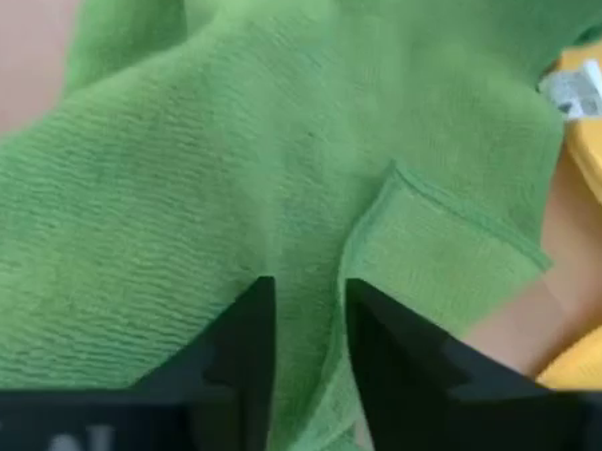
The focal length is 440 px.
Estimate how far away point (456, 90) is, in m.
0.148
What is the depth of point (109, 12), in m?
0.126
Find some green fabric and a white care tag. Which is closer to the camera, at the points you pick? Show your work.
Green fabric: at (300, 129), depth ≈ 12.3 cm
White care tag: at (577, 90), depth ≈ 15.5 cm
Comparison: 12.3 < 15.5
Closer to the camera: green fabric
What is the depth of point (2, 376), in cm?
9.3
